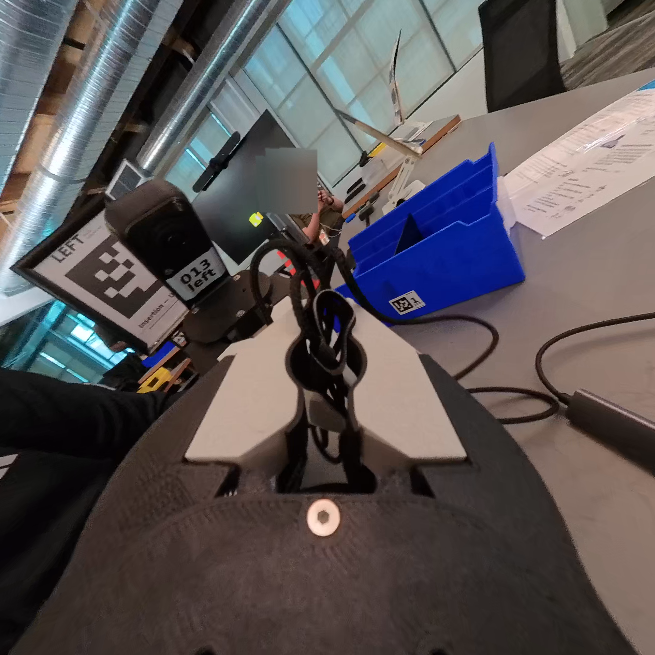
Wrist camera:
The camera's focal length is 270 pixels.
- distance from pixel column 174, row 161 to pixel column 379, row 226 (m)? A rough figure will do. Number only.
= 5.49
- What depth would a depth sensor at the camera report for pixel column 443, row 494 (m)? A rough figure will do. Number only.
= 0.06
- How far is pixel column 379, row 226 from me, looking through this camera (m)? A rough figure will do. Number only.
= 0.52
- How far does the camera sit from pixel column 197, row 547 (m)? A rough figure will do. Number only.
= 0.05
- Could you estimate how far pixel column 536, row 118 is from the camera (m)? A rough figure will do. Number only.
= 0.67
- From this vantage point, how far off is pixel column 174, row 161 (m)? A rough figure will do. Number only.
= 4.58
